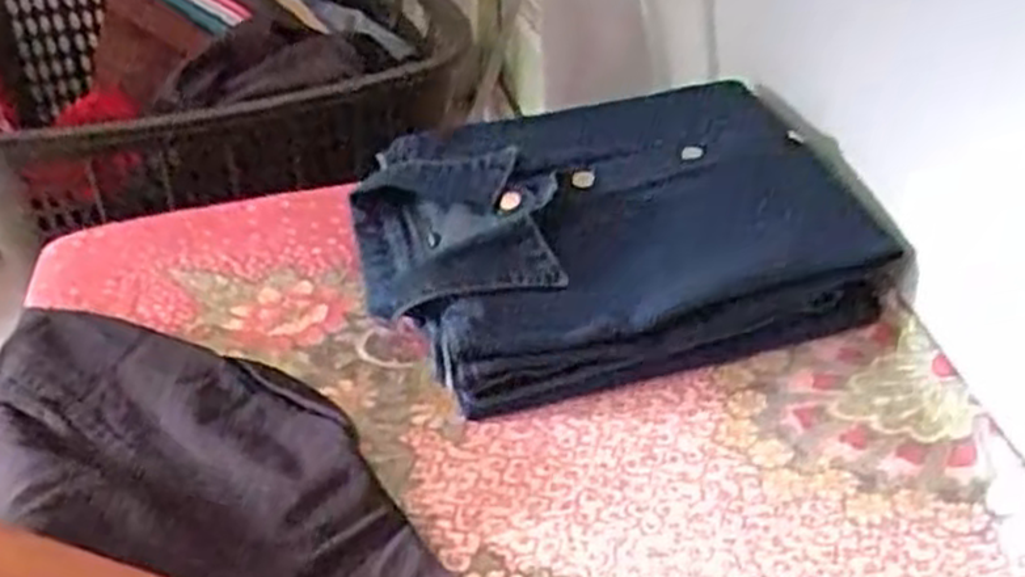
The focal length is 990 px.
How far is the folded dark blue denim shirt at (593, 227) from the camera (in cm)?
78.8
